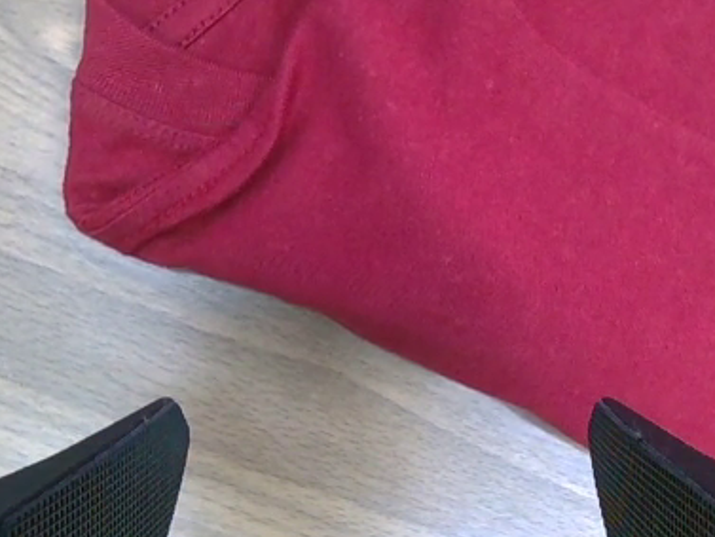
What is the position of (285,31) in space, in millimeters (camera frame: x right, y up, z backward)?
(-19, 62, -203)

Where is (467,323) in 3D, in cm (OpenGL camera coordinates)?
(2.7, -1.4, -18.2)

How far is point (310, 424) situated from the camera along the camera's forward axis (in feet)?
0.680

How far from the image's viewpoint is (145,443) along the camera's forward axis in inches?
5.08

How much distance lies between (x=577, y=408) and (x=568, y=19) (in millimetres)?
104

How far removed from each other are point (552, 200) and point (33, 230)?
136 millimetres

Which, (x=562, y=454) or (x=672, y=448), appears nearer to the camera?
(x=672, y=448)

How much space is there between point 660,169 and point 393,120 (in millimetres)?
76

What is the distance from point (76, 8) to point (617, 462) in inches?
6.82

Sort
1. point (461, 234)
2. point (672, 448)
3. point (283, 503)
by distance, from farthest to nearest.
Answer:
point (283, 503) → point (461, 234) → point (672, 448)

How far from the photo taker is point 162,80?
0.198 m

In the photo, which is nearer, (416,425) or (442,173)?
(442,173)

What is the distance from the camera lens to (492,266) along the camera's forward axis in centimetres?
18.3

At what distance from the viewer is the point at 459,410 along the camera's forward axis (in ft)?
0.692

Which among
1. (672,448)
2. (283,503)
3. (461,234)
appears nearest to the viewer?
(672,448)

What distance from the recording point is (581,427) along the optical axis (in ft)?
0.641

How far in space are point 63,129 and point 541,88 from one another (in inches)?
4.92

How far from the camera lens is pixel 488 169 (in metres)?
0.187

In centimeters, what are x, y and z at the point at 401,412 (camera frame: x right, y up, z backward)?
(1.3, -4.1, -20.9)

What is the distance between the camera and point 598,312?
0.629 ft

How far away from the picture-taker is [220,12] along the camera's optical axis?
20.2 cm

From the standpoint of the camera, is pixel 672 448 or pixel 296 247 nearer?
pixel 672 448

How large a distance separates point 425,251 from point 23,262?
0.106 m
